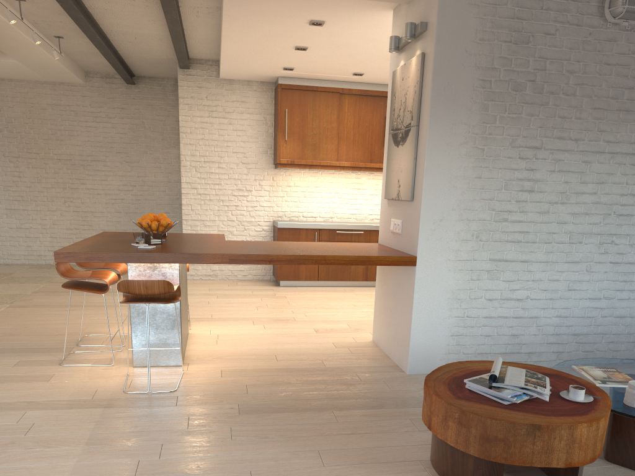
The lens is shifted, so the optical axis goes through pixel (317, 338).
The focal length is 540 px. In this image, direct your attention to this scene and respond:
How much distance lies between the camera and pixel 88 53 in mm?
7300

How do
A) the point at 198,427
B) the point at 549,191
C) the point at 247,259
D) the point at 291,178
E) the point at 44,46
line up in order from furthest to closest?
the point at 291,178
the point at 44,46
the point at 549,191
the point at 247,259
the point at 198,427

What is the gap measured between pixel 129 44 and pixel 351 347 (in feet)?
16.2

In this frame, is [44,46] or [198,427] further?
[44,46]

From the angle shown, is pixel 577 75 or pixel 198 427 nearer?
pixel 198 427

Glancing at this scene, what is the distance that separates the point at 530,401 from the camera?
8.26ft

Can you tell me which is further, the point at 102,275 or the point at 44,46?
the point at 44,46

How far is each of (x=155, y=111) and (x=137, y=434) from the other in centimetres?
736

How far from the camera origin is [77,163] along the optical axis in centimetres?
882

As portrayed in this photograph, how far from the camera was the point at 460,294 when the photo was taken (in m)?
4.13

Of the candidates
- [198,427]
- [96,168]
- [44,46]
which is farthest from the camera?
[96,168]

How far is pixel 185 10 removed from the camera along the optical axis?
5.36m

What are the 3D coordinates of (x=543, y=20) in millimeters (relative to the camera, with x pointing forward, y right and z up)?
(3695, 1545, 2179)

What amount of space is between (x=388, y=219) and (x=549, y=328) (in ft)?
5.23

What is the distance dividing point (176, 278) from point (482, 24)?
276 centimetres

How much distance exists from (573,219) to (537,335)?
0.93 m

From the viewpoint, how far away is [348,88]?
740 cm

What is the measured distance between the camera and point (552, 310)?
430 cm

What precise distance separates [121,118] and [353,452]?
7.94 metres

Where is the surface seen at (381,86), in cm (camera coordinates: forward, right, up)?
(747, 89, 349)

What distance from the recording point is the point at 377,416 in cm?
341

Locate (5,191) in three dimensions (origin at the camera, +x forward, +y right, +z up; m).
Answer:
(8.74, -5.05, 2.39)

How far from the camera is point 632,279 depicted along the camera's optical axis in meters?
4.36
